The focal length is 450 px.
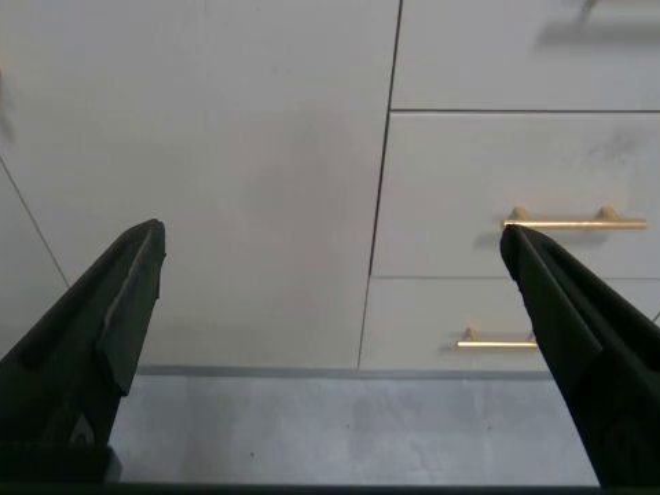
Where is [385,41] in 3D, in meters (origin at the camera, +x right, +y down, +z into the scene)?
(0.043, -0.160, 0.349)

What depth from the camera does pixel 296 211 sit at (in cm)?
46.6

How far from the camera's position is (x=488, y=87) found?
1.245 ft

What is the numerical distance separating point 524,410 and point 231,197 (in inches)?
22.85

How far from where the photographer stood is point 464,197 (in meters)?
0.458

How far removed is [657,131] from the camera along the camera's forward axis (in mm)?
417

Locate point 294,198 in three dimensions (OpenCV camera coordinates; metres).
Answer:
(-0.036, -0.050, 0.454)

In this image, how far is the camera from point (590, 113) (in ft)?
1.317

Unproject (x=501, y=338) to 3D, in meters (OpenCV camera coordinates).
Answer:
(0.235, 0.126, 0.632)

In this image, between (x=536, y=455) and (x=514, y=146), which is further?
(x=536, y=455)

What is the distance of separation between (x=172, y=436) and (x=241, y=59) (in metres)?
0.599

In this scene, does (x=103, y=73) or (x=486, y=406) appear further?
(x=486, y=406)

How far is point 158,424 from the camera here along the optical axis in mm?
714

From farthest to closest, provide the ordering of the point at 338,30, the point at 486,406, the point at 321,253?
the point at 486,406 → the point at 321,253 → the point at 338,30

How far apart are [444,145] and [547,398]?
1.727 feet

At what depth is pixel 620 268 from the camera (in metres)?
0.539

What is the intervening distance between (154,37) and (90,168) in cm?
15.5

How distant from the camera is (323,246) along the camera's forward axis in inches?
19.75

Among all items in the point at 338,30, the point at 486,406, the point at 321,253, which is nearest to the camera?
the point at 338,30

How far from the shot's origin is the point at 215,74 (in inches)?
14.28

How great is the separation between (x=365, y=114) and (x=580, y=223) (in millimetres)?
252
